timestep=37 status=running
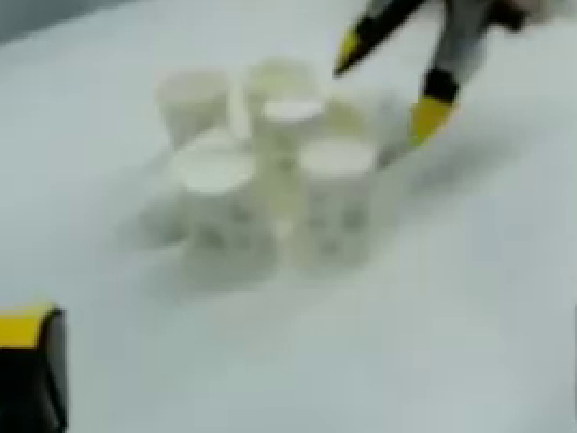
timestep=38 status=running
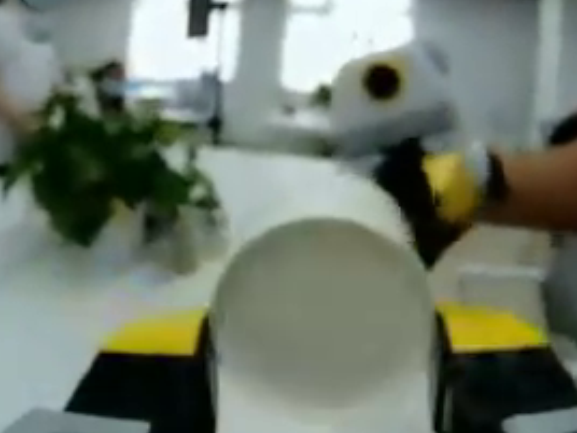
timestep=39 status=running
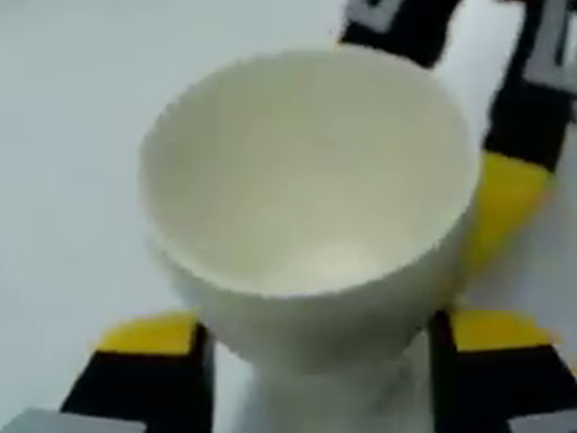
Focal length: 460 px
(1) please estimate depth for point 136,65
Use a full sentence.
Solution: The camera is separated from point 136,65 by 34.0 cm.
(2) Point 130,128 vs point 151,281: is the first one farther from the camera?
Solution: yes
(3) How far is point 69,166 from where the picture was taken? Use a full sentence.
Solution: Seen from the camera, point 69,166 lies at a depth of 27.5 cm.
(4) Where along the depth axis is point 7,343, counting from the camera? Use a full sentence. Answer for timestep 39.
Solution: Point 7,343 is at a depth of 19.9 cm.
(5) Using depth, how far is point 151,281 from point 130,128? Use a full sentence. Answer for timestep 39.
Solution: Between point 151,281 and point 130,128, the distance is 12.3 cm.
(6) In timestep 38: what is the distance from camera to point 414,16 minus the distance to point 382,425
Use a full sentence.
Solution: Point 414,16 is more remote from the camera than point 382,425 by 454.0 cm.
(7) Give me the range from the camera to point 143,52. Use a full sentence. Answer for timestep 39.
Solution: The camera is separated from point 143,52 by 35.2 cm.
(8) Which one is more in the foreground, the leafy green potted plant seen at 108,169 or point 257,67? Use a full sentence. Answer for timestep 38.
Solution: Out of the leafy green potted plant seen at 108,169 and point 257,67, closest to the camera is the leafy green potted plant seen at 108,169.
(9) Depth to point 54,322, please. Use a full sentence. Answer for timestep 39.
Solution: The camera is separated from point 54,322 by 20.5 cm.
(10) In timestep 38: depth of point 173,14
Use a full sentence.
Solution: The estimated depth of point 173,14 from the camera is 551.5 cm.
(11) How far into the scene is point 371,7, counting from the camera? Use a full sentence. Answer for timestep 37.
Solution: Along the camera's viewing axis, point 371,7 is 35.6 cm out.
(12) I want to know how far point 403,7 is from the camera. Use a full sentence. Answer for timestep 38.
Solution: Point 403,7 sits 502.4 cm from the camera.
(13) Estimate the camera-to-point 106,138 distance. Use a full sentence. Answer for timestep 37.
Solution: Relative to the camera, point 106,138 sits at a depth of 49.3 cm.
